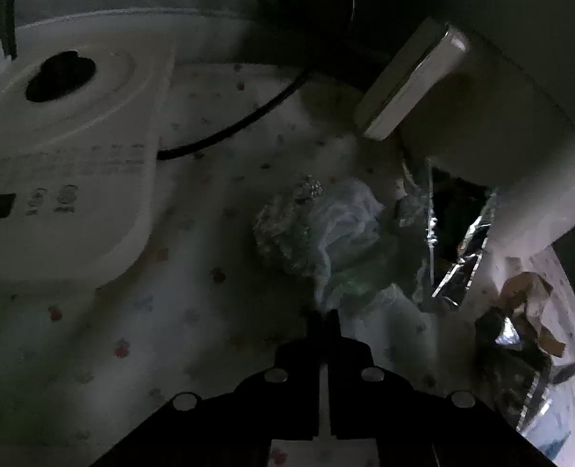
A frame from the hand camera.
Find the distance between the spot at pixel (454, 42) and the camera. [centimetres]
The depth is 13.4 cm.
Which is closer: the spot at pixel (112, 65), the spot at pixel (151, 137)?
The spot at pixel (151, 137) is the nearer one.
What distance separates the spot at pixel (449, 261) from the camera, in centimetres?
Looks like 12.9 cm.
what depth is the spot at pixel (177, 204) at
[centimetres]
14.1 cm from the camera.
Can you tell how far the spot at pixel (522, 78) is from the camera, in centimetres?
Roughly 12.6 cm.
the depth at the spot at pixel (324, 464), in centimetres?
Somewhere near 9.9 cm.
